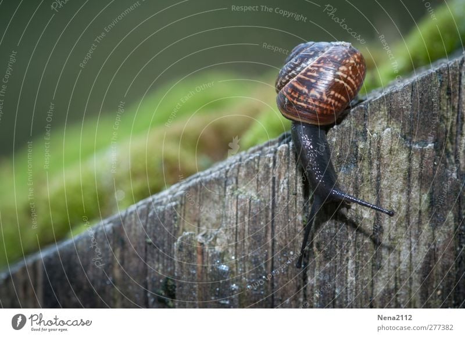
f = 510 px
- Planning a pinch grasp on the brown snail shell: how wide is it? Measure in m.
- 0.020 m.
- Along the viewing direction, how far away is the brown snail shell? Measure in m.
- 0.103 m.
